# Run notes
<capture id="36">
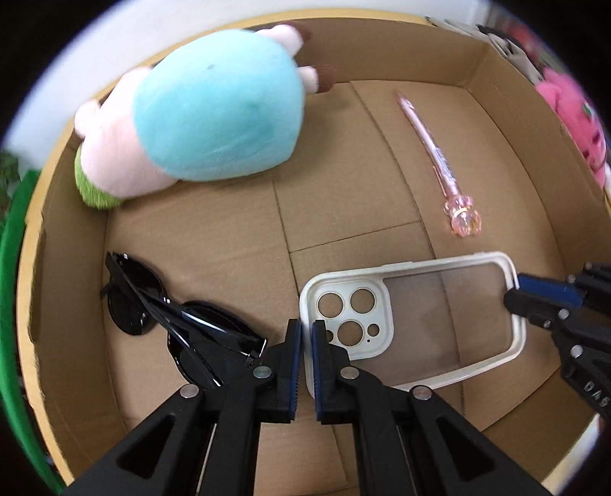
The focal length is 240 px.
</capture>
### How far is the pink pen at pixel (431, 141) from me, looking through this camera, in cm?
approximately 15.3 centimeters

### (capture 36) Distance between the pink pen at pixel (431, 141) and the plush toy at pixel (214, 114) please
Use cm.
approximately 16.2 centimeters

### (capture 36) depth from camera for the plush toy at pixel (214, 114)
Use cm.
approximately 9.9 centimeters

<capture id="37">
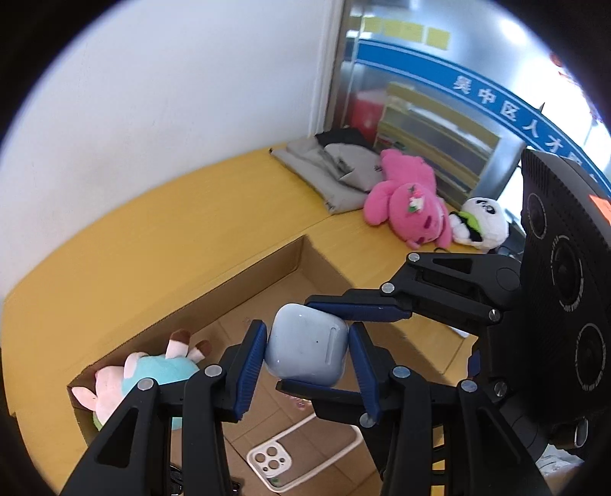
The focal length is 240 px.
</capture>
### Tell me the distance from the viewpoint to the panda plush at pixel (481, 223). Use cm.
approximately 47.5 centimeters

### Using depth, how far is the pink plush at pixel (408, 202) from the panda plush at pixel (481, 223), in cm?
approximately 24.5 centimeters

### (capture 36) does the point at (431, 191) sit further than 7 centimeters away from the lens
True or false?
true

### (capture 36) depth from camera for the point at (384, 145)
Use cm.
approximately 16.5 centimeters

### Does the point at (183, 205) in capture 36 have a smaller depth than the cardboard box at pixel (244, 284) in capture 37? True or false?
true

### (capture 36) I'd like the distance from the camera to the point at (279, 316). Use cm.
approximately 13.7 centimeters

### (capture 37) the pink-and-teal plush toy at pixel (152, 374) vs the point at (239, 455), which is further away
the point at (239, 455)

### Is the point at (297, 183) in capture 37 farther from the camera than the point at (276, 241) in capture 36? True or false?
true

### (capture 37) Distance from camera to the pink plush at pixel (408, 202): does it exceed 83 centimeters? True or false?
false

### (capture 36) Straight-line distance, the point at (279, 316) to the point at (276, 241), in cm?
approximately 4.8 centimeters

